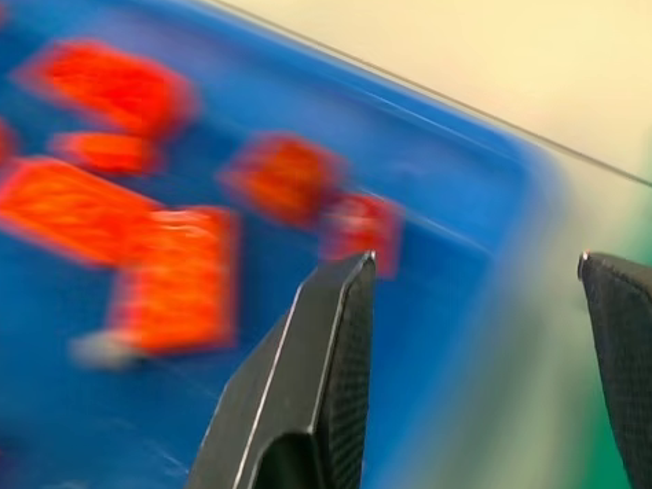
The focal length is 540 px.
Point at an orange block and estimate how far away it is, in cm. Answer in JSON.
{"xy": [46, 202], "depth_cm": 22.2}
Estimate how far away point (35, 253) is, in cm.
21.5
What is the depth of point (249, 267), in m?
0.216
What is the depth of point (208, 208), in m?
0.225
